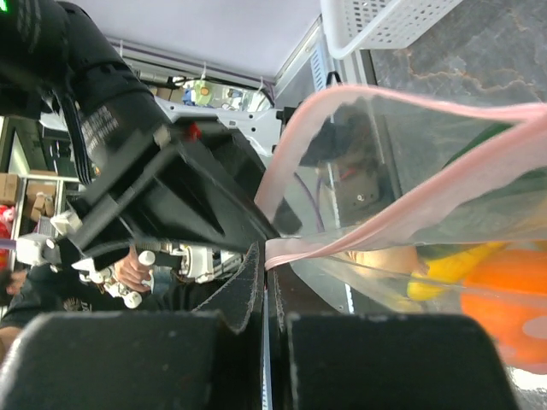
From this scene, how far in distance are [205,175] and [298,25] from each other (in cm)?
63.6

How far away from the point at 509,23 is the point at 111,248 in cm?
43.0

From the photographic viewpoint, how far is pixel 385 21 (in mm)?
372

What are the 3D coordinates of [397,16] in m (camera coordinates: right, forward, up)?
(0.141, 0.372, 0.213)

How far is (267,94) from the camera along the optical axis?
82.9 centimetres

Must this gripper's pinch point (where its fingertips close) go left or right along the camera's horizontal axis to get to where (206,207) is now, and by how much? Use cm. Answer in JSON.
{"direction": "left", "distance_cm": 3.4}

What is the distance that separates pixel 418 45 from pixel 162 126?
41.1 cm

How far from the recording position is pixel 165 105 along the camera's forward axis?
1.481 feet

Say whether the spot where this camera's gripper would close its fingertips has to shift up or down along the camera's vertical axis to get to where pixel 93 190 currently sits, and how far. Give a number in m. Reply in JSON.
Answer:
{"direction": "up", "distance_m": 0.030}

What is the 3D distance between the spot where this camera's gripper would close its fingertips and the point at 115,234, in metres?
0.104

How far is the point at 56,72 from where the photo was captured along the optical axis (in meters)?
0.186

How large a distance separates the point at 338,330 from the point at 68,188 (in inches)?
161.46

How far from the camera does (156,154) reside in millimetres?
185

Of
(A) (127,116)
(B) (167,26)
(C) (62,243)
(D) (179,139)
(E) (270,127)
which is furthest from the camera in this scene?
(B) (167,26)

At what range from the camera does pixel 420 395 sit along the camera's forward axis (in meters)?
0.029

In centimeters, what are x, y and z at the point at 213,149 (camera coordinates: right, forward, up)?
(-3.9, 22.0, 3.7)

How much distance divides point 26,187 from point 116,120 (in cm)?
391.4

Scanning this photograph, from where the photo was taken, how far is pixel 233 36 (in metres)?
0.699

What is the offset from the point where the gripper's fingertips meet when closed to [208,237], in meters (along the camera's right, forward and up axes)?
(-0.034, 0.040, 0.003)

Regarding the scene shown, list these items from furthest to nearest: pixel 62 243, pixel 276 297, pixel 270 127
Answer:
1. pixel 270 127
2. pixel 62 243
3. pixel 276 297

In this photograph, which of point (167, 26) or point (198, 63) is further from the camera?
point (198, 63)

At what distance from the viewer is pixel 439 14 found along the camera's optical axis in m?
0.400

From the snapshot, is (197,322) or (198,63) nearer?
(197,322)

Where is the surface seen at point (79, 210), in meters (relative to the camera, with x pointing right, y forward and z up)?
(-0.114, 0.196, -0.003)

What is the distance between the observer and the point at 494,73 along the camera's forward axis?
1.164ft

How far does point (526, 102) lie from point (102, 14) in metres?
0.692

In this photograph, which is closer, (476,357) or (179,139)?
(476,357)
